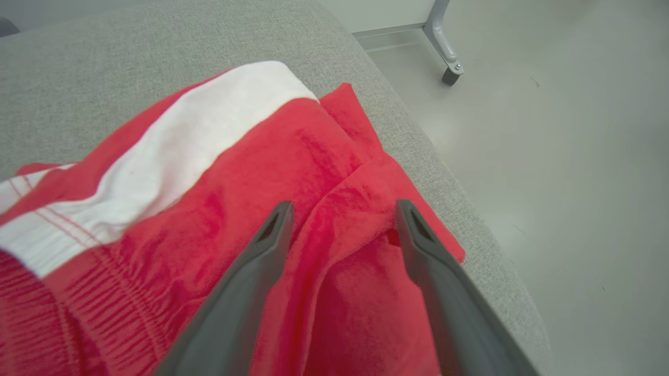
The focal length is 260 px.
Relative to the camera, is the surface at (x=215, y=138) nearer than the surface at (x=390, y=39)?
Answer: yes
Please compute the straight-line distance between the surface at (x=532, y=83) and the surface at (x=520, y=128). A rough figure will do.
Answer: 0.24 m
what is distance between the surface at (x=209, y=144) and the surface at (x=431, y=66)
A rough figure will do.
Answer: 0.92 m
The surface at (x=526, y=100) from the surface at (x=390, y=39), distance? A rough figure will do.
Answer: 0.51 m
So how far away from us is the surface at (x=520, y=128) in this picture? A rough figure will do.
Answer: 0.81 m
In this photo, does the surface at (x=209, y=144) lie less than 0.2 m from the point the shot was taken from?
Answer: yes
